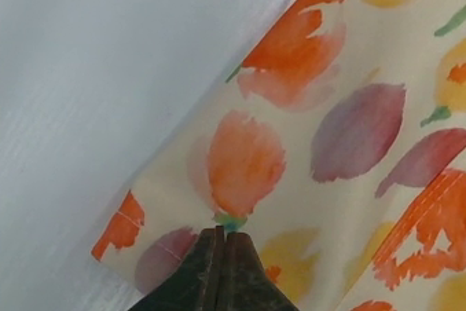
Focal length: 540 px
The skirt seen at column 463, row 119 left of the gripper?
No.

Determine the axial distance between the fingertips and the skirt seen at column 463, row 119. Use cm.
2.8 cm more.

